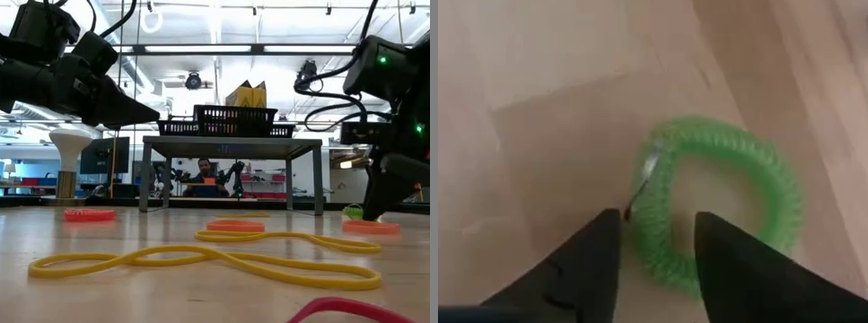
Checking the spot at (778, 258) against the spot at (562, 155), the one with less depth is the spot at (778, 258).
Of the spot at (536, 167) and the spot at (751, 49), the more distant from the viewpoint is the spot at (751, 49).
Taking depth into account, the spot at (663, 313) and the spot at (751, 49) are 8 cm apart.
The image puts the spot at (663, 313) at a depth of 11 cm.
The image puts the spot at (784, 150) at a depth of 12 cm.
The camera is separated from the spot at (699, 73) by 12 cm.
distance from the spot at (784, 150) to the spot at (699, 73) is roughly 3 cm
